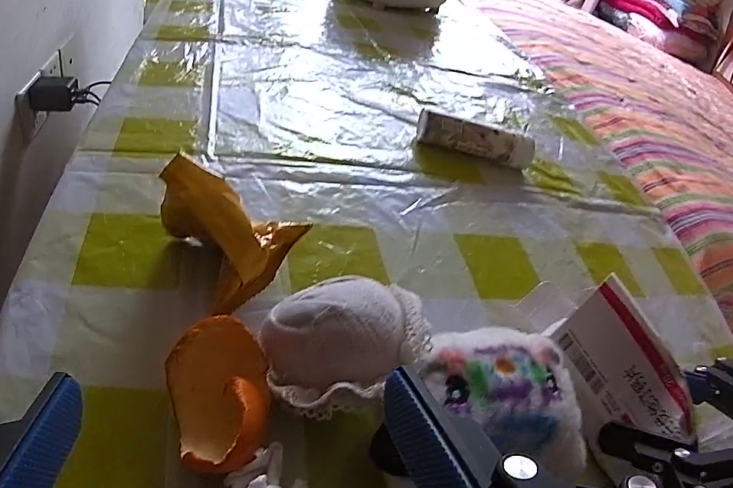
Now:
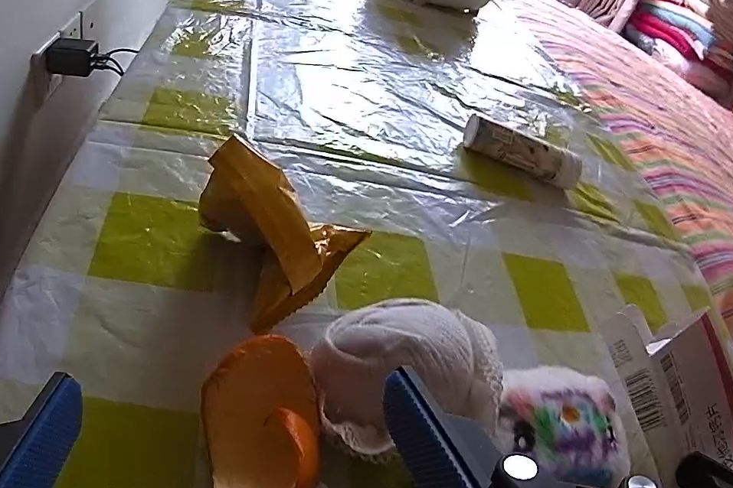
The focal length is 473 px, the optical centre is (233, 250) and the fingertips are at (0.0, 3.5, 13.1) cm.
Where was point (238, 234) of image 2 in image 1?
[199, 239]
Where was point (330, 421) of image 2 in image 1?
[275, 384]
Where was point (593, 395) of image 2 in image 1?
[531, 349]
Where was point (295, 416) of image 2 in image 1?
[242, 380]
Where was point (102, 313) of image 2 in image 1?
[84, 315]
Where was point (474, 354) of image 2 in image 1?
[401, 317]
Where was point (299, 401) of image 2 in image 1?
[249, 370]
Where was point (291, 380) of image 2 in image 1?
[243, 354]
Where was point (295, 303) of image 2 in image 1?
[248, 291]
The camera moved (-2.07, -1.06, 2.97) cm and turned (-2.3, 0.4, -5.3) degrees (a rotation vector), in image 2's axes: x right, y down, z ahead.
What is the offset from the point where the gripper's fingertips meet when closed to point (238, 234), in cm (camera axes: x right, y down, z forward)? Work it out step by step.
In image 1: (199, 239)
Lens distortion: small
Corrected for the turn = (199, 239) rotated by (2.3, -0.4, 5.3) degrees = (198, 217)
Shift in x = 198 - 238 = -40 px
Pixels from centre = 198 - 233 = -35 px
Depth = (focal length * move right - pixels from centre * move ahead) / shift = (473 * (-2.07) - (-35) * 2.97) / (-40) = (-979.11 - (-103.95)) / (-40) = -875.16 / (-40) = 21.9 cm
Right of the camera = (x - centre x) * depth / focal length = (238 - 233) * 21.9 / 473 = 0.2 cm
Down from the camera = (y - centre y) * depth / focal length = (234 - 250) * 21.9 / 473 = -0.7 cm
From the fingertips = (right, down, depth) - fingertips = (0.2, -0.7, 21.9) - (0.0, 3.5, 13.1) = (0.2, -4.2, 8.8) cm
Between the fingers? no
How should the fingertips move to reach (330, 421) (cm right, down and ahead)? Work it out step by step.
In image 1: (275, 384)
Lens distortion: small
Corrected for the turn = (275, 384) rotated by (2.3, -0.4, 5.3) degrees = (260, 367)
Shift in x = 260 - 330 = -70 px
Pixels from centre = 260 - 233 = 27 px
Depth = (focal length * move right - pixels from centre * move ahead) / shift = (473 * (-2.07) - 27 * 2.97) / (-70) = (-979.11 - 80.19) / (-70) = -1059.3 / (-70) = 15.1 cm
Right of the camera: about 3.3 cm
Down from the camera: about 5.8 cm
From the fingertips = (right, down, depth) - fingertips = (3.3, 5.8, 15.1) - (0.0, 3.5, 13.1) = (3.3, 2.3, 2.0) cm
Between the fingers? no
